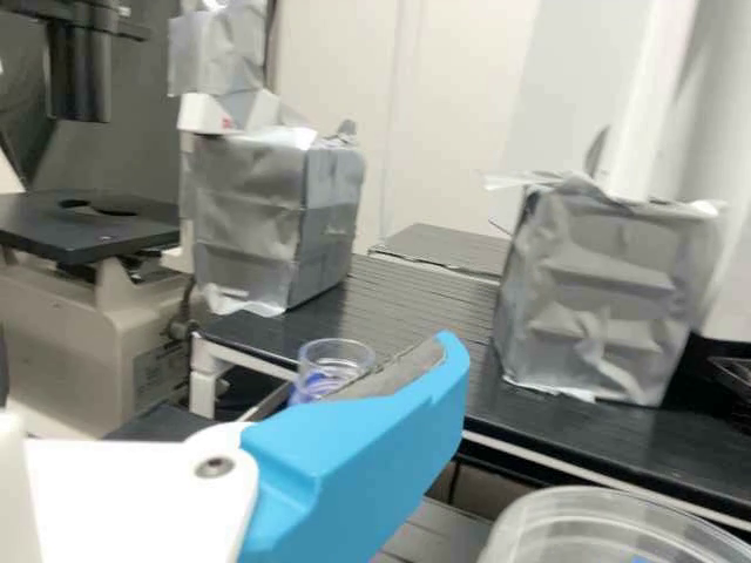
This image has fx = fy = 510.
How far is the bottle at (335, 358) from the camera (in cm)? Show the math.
Actual span ~ 3.6 cm
Endpoints: (294, 383), (362, 343)
Span in the image = sqrt((362 - 294)**2 + (383 - 343)**2) = 79 px
Distance from the camera = focal length * actual span / span in the image = 510 * 3.6 / 79 = 23.2 cm
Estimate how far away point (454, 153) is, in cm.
110.3
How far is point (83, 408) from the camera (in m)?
0.444
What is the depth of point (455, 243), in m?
0.669
